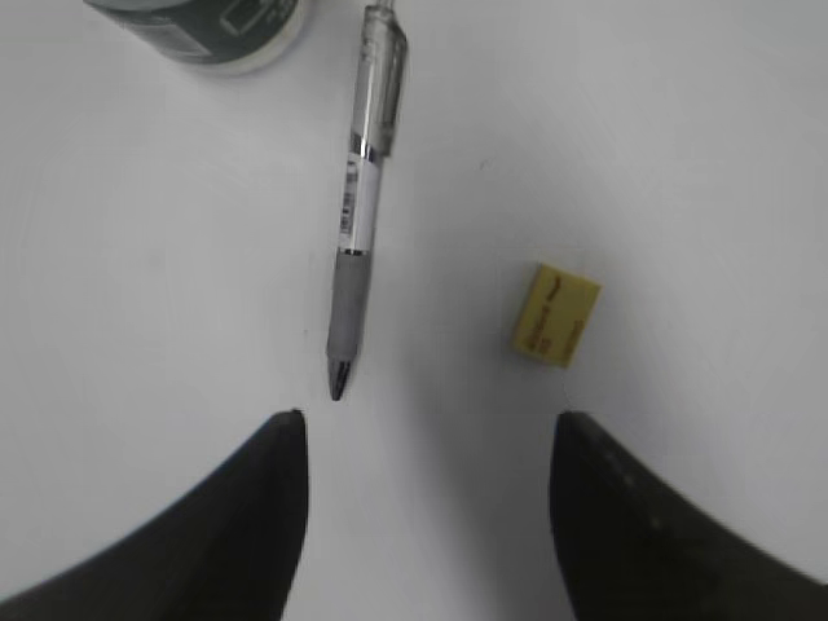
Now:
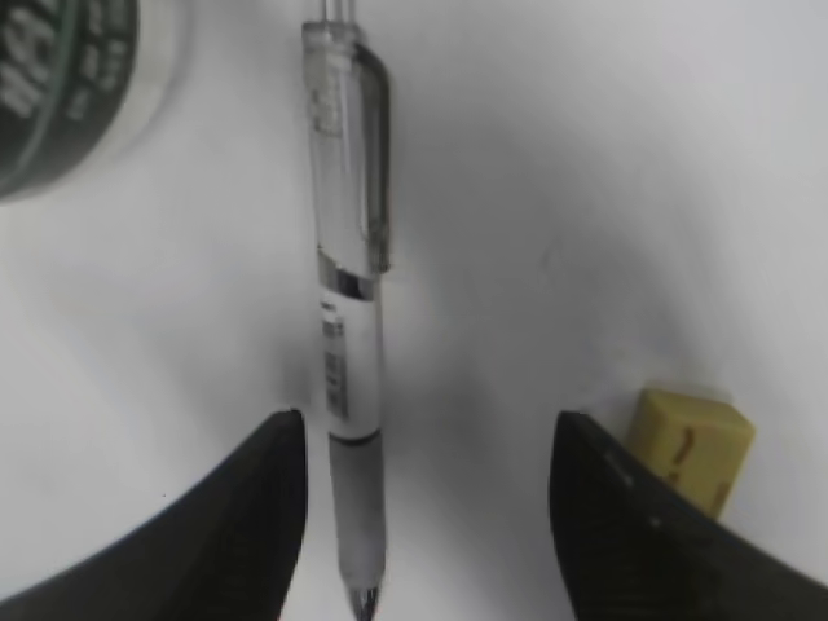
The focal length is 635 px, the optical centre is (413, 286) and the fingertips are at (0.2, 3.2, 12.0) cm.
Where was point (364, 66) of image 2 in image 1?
[394, 33]
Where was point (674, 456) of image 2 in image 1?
[547, 294]
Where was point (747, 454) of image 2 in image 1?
[595, 302]
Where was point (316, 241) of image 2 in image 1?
[351, 125]
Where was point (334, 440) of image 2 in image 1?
[340, 251]
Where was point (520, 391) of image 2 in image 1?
[462, 246]
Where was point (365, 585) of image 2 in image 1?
[342, 358]
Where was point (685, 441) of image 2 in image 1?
[555, 285]
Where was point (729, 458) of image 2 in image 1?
[583, 303]
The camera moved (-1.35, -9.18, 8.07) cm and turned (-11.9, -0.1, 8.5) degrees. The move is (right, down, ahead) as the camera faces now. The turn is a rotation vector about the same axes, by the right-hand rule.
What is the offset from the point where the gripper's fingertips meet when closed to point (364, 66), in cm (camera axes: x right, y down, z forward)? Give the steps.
In image 1: (394, 33)
Lens distortion: small
Corrected for the turn = (394, 33) rotated by (11.9, 0.1, -8.5) degrees = (341, -129)
Disparity in y = -129 - 66 = -195 px
Pixels from centre = -129 - 286 = -415 px
Depth = (focal length × move down - pixels from centre × move ahead) / disparity = (635 × (-9.18) - (-415) × 8.07) / (-195) = (-5829.3 - (-3349.05)) / (-195) = -2480.25 / (-195) = 12.7 cm
Right of the camera = (x - centre x) × depth / focal length = (364 - 413) × 12.7 / 635 = -1.0 cm
Down from the camera = (y - centre y) × depth / focal length = (66 - 286) × 12.7 / 635 = -4.4 cm
Offset = (right, down, depth) - fingertips = (-1.0, -4.4, 12.7) - (0.2, 3.2, 12.0) = (-1.2, -7.6, 0.7) cm
Between the fingers? no
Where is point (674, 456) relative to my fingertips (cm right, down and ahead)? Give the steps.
In image 1: (547, 294)
Lens distortion: small
Corrected for the turn = (547, 294) rotated by (11.9, 0.1, -8.5) degrees = (541, 140)
Disparity in y = 140 - 456 = -316 px
Pixels from centre = 140 - 286 = -146 px
Depth = (focal length × move down - pixels from centre × move ahead) / disparity = (635 × (-9.18) - (-146) × 8.07) / (-316) = (-5829.3 - (-1178.22)) / (-316) = -4651.08 / (-316) = 14.7 cm
Right of the camera = (x - centre x) × depth / focal length = (674 - 413) × 14.7 / 635 = 6.0 cm
Down from the camera = (y - centre y) × depth / focal length = (456 - 286) × 14.7 / 635 = 3.9 cm
Offset = (right, down, depth) - fingertips = (6.0, 3.9, 14.7) - (0.2, 3.2, 12.0) = (5.8, 0.7, 2.7) cm
Between the fingers? no
